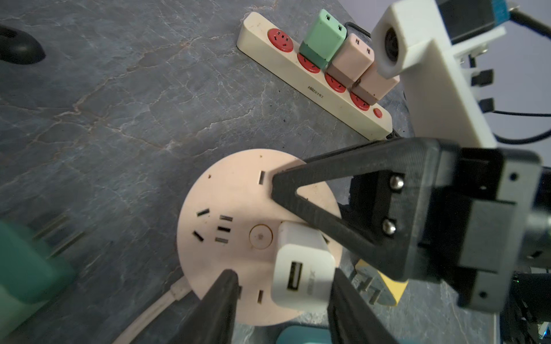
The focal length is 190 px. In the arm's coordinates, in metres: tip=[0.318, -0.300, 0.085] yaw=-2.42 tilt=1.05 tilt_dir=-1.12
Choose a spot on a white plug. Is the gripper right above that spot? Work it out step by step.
White plug: pixel (305, 259)
Going straight down, the gripper lands at: (277, 279)
Error right in the image ≈ 0.000 m
Error up in the image ≈ 0.006 m
Image right, in the arm's axes = (cos(yaw), sin(yaw)) = (cos(-2.42), sin(-2.42)) = (-0.751, -0.661)
Image up, in the arm's axes = (-sin(yaw), cos(yaw)) = (0.661, -0.751)
Move = error right · image right + error up · image up = 0.000 · (-0.751, -0.661) + 0.006 · (0.661, -0.751) = (0.004, -0.005) m
New position = tip + move = (0.318, -0.300) + (0.004, -0.005) = (0.322, -0.305) m
Length of the move = √(0.004² + (-0.005)²) = 0.006 m
Lined up (within 0.02 m)? 0.006 < 0.02, so yes
